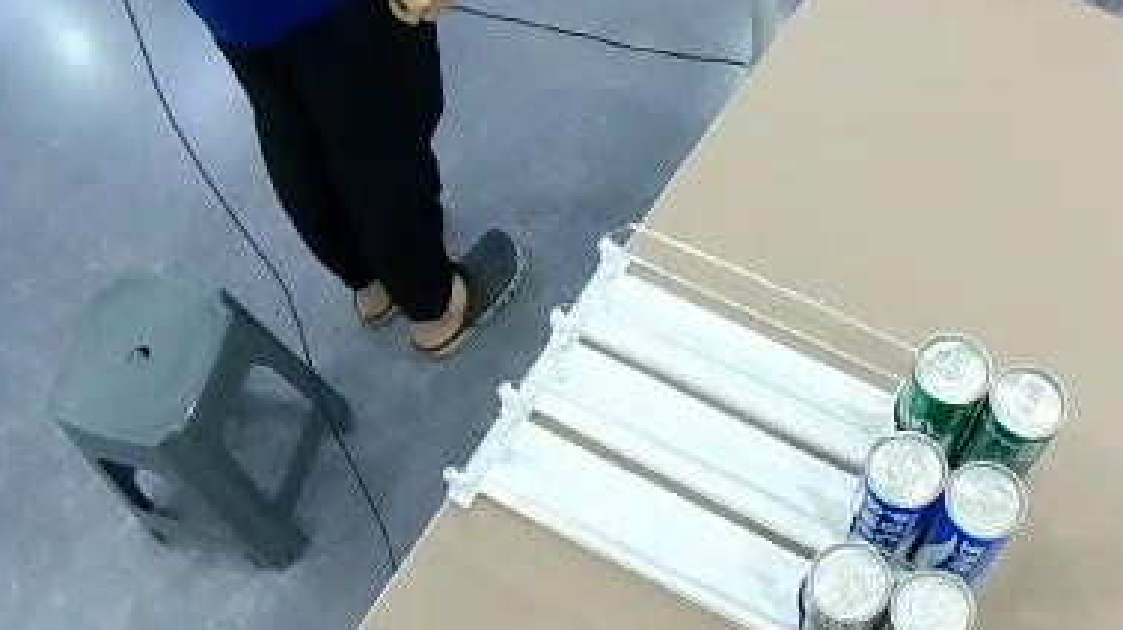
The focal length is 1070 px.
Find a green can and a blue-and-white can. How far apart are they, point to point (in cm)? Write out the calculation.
Green can: at (946, 396), depth: about 66.5 cm
Blue-and-white can: at (984, 503), depth: about 63.2 cm
Difference across the image: about 6.7 cm
Depth difference = 66.5 - 63.2 = 3.3 cm
Total distance = sqrt(difference across the image^2 + depth difference^2) = sqrt(6.7^2 + 3.3^2) = 7.5 cm
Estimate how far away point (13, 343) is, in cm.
189.0
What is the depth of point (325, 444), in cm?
178.8
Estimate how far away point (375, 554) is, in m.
1.71
